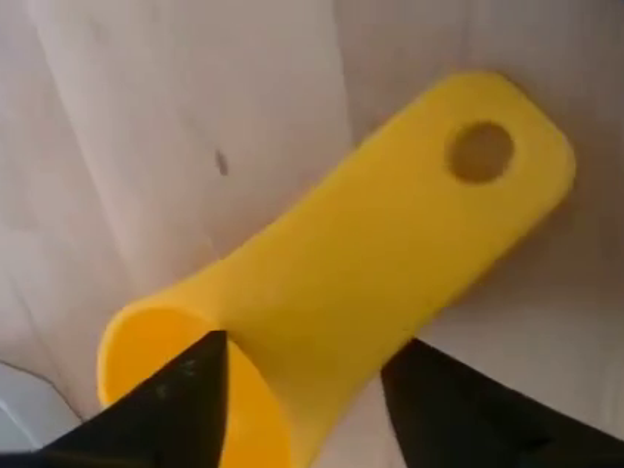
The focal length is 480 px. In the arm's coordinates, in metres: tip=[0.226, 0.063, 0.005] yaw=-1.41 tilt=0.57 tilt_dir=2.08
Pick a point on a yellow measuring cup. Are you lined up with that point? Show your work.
Yellow measuring cup: at (356, 281)
Where the gripper would land: (315, 353)
Error right in the image ≈ 0.009 m
Error up in the image ≈ 0.025 m
Image right, in the arm's axes = (cos(yaw), sin(yaw)) = (cos(-1.41), sin(-1.41)) = (0.160, -0.987)
Image up, in the arm's axes = (-sin(yaw), cos(yaw)) = (0.987, 0.160)
Move = error right × image right + error up × image up = 0.009 × (0.160, -0.987) + 0.025 × (0.987, 0.160) = (0.026, -0.005) m
Target = tip + move = (0.226, 0.063) + (0.026, -0.005) = (0.252, 0.058) m
Distance to move = √(0.026² + (-0.005)²) = 0.026 m
Lined up (within 0.02 m)? 0.026 ≥ 0.02, so no
